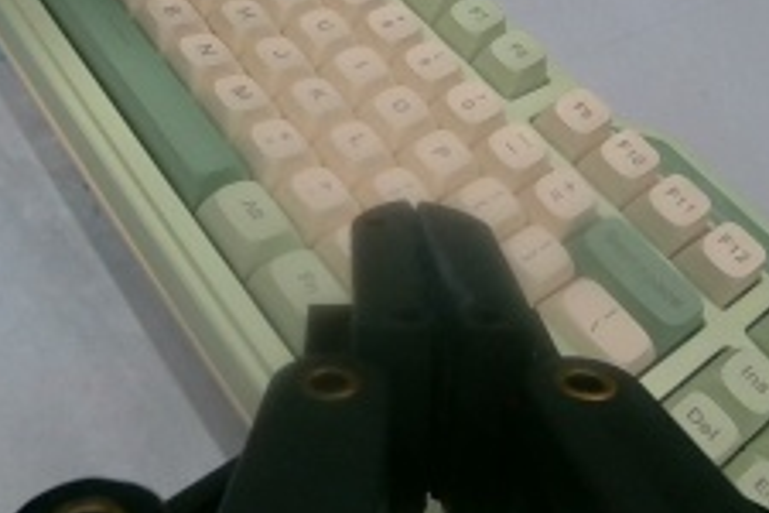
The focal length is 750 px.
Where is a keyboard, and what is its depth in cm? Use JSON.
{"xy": [281, 76], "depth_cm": 21.0}
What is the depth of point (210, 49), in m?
0.208
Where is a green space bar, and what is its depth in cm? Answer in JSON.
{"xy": [182, 138], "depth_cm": 18.9}
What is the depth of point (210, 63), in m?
0.205
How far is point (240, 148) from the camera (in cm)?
19.5
